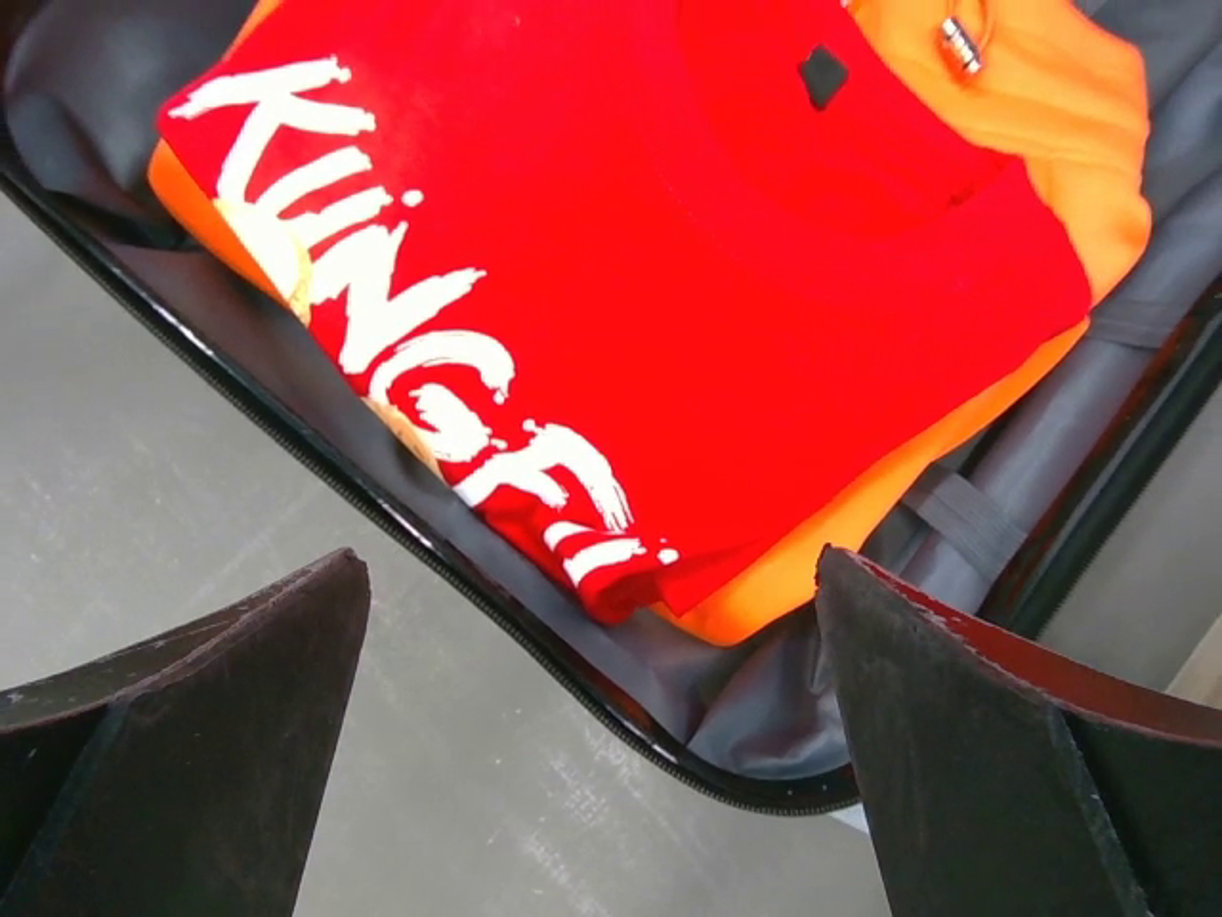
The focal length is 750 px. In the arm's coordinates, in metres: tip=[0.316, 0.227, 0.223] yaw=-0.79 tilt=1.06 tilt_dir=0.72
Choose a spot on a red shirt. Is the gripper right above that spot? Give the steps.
Red shirt: pixel (659, 295)
Going straight down, the gripper lands at: (559, 582)
Offset right in the picture ≈ 0.031 m
Offset up in the picture ≈ 0.095 m
Picture right, in the arm's axes = (cos(yaw), sin(yaw)) = (cos(-0.79), sin(-0.79)) = (0.704, -0.710)
Picture up, in the arm's axes = (-sin(yaw), cos(yaw)) = (0.710, 0.704)
Move = offset right × picture right + offset up × picture up = 0.031 × (0.704, -0.710) + 0.095 × (0.710, 0.704) = (0.089, 0.045) m
Goal = tip + move = (0.316, 0.227) + (0.089, 0.045) = (0.405, 0.272) m
Distance to move = √(0.089² + 0.045²) = 0.100 m
Lined up (within 0.02 m)? 0.100 ≥ 0.02, so no
